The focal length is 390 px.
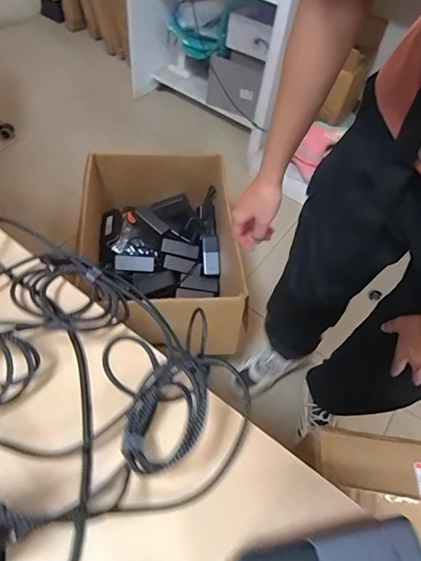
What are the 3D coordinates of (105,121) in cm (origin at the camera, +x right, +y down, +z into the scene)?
(-53.4, -80.6, 197.7)

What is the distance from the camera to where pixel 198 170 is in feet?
4.22

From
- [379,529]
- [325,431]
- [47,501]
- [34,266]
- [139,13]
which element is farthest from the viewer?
[139,13]

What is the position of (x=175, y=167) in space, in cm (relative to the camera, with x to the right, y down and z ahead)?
(-11.2, -36.8, 127.0)

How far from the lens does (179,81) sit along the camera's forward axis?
1980 millimetres

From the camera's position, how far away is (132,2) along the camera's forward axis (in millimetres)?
1689

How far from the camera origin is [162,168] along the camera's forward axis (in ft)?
4.14

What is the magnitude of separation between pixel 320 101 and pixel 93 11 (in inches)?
86.81

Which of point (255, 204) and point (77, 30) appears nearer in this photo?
point (255, 204)

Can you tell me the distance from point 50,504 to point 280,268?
1.22 metres

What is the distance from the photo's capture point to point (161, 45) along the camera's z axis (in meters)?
1.86

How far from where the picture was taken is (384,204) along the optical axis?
0.52 meters

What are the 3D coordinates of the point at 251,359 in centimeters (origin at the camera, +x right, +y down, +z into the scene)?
(11.7, 22.8, 113.8)

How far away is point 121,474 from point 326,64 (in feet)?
1.61

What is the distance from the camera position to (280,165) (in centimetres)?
56.9

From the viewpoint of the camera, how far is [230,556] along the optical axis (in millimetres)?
298

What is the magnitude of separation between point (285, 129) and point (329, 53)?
104 mm

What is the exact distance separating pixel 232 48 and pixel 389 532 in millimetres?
1786

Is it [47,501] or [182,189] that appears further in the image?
[182,189]

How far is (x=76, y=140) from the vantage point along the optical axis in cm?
192.2

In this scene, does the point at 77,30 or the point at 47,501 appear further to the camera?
the point at 77,30

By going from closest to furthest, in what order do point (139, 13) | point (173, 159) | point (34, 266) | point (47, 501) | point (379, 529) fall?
point (379, 529), point (47, 501), point (34, 266), point (173, 159), point (139, 13)

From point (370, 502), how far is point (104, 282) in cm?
49.6
